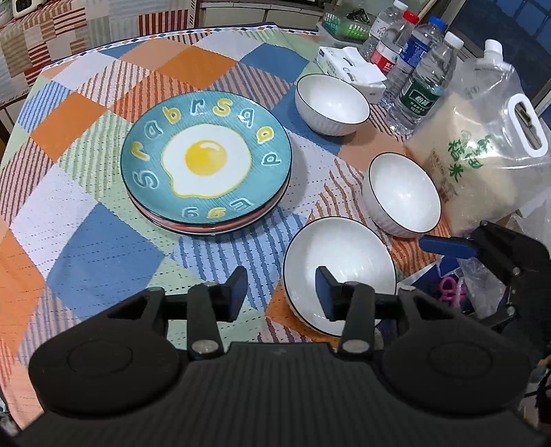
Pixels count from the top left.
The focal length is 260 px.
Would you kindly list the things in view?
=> Stacked dishes, white cups, bottles, patterned tablecloth, black gripper
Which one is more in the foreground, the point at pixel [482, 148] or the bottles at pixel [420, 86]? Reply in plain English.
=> The point at pixel [482, 148], by the look of it.
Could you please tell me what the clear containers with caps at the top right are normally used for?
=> They are normally used for holding liquids.
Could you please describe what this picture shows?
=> A black gripper reaches over a table with a colourful patterned cloth, where a stack of dishes, three white cups and some clear bottles are set out.
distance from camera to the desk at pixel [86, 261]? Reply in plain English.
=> Depth: 0.228 meters.
